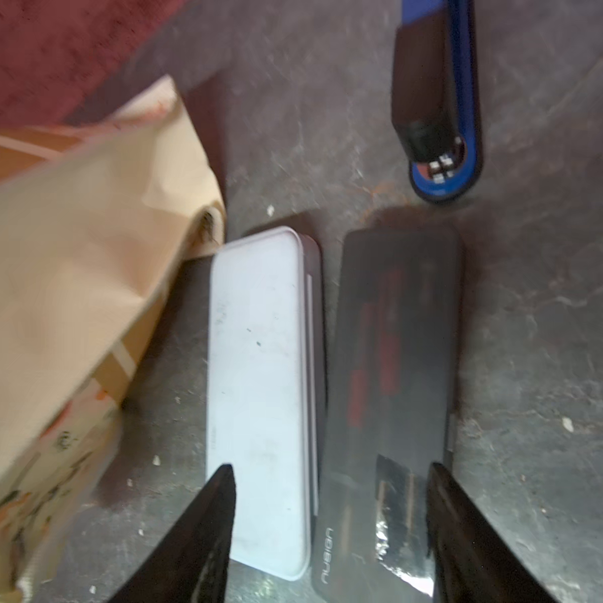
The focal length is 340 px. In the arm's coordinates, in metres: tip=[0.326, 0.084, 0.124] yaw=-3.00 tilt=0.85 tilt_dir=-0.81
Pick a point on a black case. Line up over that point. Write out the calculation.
Black case: at (396, 365)
Going straight down, the gripper lands at: (424, 435)
Offset right in the image: about -0.014 m
Offset up in the image: about 0.032 m
Image right, in the arm's axes = (cos(yaw), sin(yaw)) = (cos(-3.00), sin(-3.00)) = (-0.990, -0.141)
Image up, in the arm's axes = (-sin(yaw), cos(yaw)) = (0.141, -0.990)
Move = offset right * image right + offset up * image up = -0.014 * (-0.990, -0.141) + 0.032 * (0.141, -0.990) = (0.018, -0.030) m
Target = tip + move = (0.326, 0.084) + (0.018, -0.030) = (0.344, 0.054) m
Distance to move = sqrt(0.018^2 + (-0.030)^2) = 0.035 m
Lined up before moving (within 0.02 m)? 0.035 >= 0.02, so no
